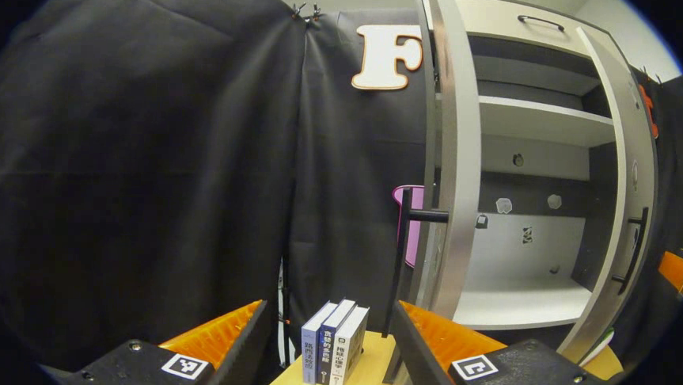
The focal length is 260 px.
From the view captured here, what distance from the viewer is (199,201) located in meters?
0.446

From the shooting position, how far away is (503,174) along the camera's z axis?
0.568 metres

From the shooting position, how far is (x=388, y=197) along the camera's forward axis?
2.399 feet

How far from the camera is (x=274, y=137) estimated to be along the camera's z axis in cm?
67.4

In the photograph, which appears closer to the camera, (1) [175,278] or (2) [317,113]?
(1) [175,278]

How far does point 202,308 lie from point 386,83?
2.729ft

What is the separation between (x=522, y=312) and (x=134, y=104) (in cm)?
83.0

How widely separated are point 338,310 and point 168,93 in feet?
2.137

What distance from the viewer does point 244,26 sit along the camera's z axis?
473 mm

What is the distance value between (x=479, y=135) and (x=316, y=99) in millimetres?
726

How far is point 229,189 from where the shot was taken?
0.521m

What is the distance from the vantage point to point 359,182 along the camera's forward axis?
755 millimetres

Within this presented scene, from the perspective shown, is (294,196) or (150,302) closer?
(150,302)

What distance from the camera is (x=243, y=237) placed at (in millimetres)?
579

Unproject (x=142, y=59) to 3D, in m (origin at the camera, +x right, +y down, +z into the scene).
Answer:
(-0.329, -0.256, 0.263)

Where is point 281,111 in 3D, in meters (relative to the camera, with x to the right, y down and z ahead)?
(-0.174, -0.270, 0.689)

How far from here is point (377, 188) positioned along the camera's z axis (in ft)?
2.427

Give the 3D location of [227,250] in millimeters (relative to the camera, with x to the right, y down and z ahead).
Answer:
(-262, 152, 528)

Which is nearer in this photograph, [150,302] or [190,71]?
[150,302]

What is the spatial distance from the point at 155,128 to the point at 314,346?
1.864 feet

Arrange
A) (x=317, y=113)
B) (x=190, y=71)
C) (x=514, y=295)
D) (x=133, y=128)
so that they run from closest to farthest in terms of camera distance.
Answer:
(x=133, y=128) → (x=190, y=71) → (x=514, y=295) → (x=317, y=113)

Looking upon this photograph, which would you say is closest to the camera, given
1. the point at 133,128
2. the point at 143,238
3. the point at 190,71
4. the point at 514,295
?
the point at 133,128

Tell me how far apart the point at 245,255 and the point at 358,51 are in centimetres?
78.7
